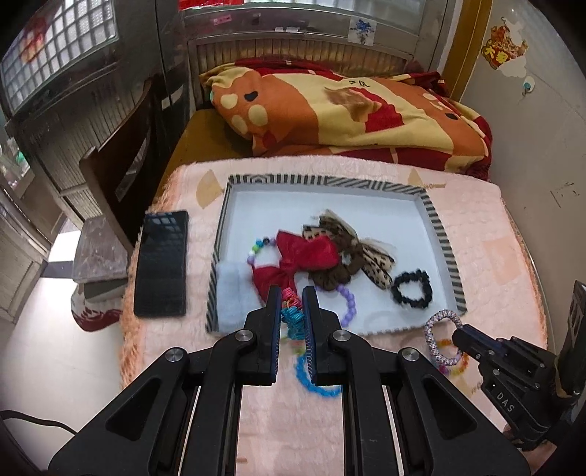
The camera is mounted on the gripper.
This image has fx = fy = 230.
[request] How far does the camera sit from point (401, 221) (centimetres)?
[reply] About 34.2 cm.
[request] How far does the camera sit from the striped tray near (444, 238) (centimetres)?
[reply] About 29.4 cm.
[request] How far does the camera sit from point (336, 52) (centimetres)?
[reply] About 45.8 cm.
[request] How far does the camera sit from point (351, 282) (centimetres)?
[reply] About 28.3 cm.
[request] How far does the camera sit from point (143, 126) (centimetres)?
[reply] About 38.4 cm.
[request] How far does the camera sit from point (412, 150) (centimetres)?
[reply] About 38.6 cm.
